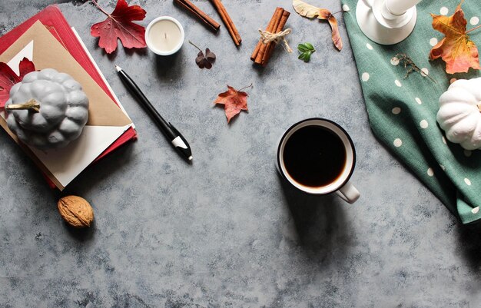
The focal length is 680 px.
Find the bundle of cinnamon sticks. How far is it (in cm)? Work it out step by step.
Pixel: (271, 28)
Edge pixels: (257, 64), (283, 9)
Span in pixels = √((283 - 257)² + (64 - 9)²) = 61 px
Real span ≈ 7.0 cm
Depth = focal length × real span / span in pixels = 680 × 7.0 / 61 = 78.0 cm
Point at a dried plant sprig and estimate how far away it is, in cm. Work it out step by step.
Pixel: (411, 66)
Edge pixels: (396, 54), (435, 83)
Span in pixels = √((435 - 396)² + (83 - 54)²) = 49 px
Real span ≈ 5.6 cm
Depth = focal length × real span / span in pixels = 680 × 5.6 / 49 = 77.7 cm
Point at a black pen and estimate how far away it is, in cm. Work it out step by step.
Pixel: (158, 117)
Edge pixels: (115, 65), (191, 160)
Span in pixels = √((191 - 115)² + (160 - 65)²) = 122 px
Real span ≈ 14.1 cm
Depth = focal length × real span / span in pixels = 680 × 14.1 / 122 = 78.6 cm
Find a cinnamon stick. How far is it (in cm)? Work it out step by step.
Pixel: (272, 43)
Edge pixels: (262, 65), (286, 11)
Span in pixels = √((286 - 262)² + (65 - 11)²) = 59 px
Real span ≈ 7.0 cm
Depth = focal length × real span / span in pixels = 680 × 7.0 / 59 = 80.7 cm
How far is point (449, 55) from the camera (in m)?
0.781
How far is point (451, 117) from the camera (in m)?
0.767
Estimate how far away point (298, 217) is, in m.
0.807
